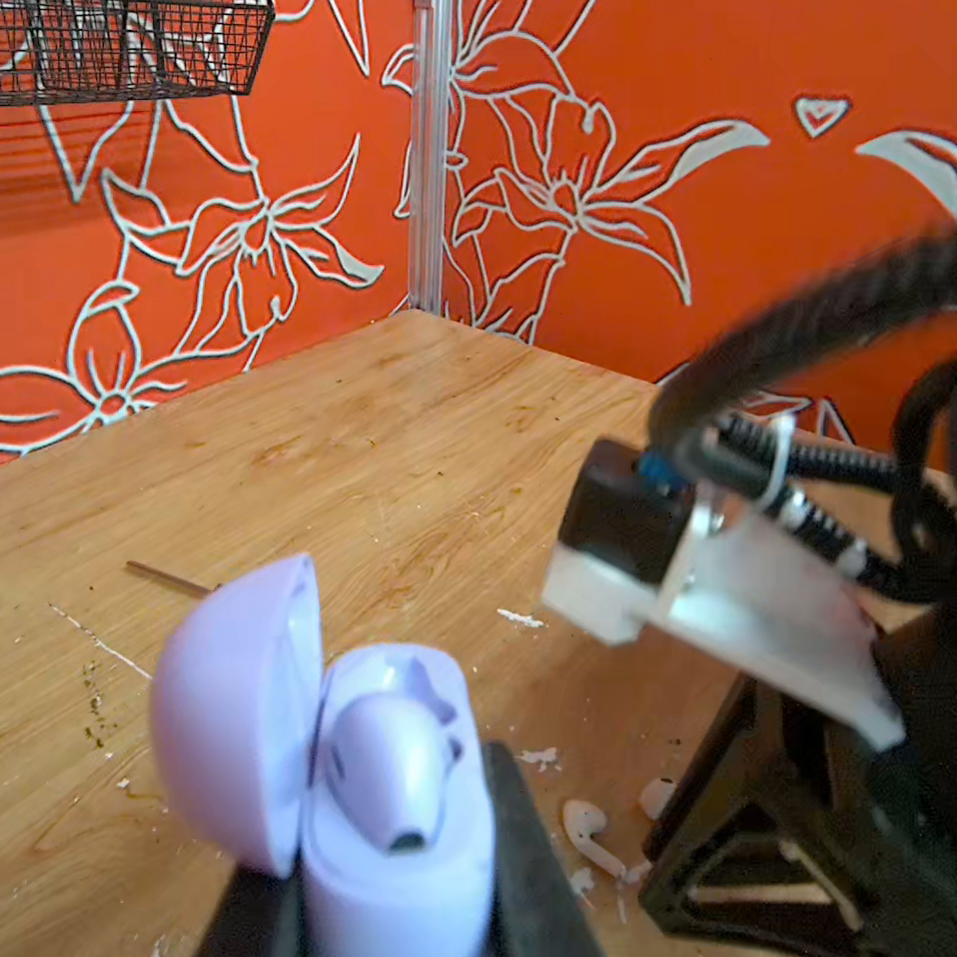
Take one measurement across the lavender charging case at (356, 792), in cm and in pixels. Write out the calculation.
Actual span ~ 3.0 cm
Edge pixels: (196, 830), (480, 763)
Span in pixels = sqrt((480 - 196)**2 + (830 - 763)**2) = 292 px
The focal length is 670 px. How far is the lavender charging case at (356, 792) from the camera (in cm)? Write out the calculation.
Depth = focal length * actual span / span in pixels = 670 * 3.0 / 292 = 6.9 cm
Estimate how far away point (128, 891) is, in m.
0.28
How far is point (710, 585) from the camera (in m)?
0.18
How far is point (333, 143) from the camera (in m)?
0.79
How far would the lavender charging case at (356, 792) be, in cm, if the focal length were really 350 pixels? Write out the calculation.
Depth = focal length * actual span / span in pixels = 350 * 3.0 / 292 = 3.6 cm
